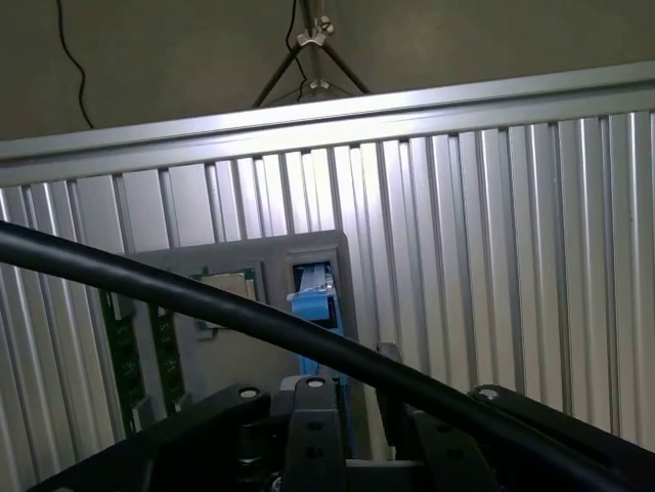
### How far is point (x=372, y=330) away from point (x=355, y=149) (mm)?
153 millimeters

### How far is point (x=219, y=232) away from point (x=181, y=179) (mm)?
53 millimeters

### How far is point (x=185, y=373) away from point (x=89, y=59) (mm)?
1191 millimeters

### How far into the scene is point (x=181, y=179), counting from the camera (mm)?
334 millimeters

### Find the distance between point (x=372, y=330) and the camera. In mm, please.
343 millimeters

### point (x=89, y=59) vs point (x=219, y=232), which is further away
point (x=89, y=59)

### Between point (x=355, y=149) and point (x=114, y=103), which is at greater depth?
point (x=114, y=103)

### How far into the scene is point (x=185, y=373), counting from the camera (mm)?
346 millimeters

